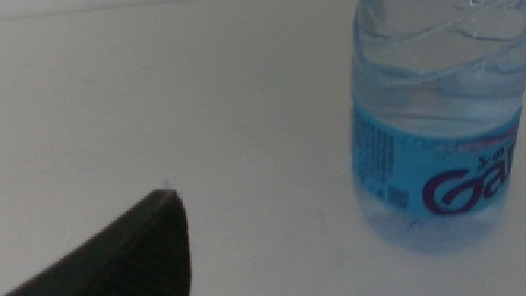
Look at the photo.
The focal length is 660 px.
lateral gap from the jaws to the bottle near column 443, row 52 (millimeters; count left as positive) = -23
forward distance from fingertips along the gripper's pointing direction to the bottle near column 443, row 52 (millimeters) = 107
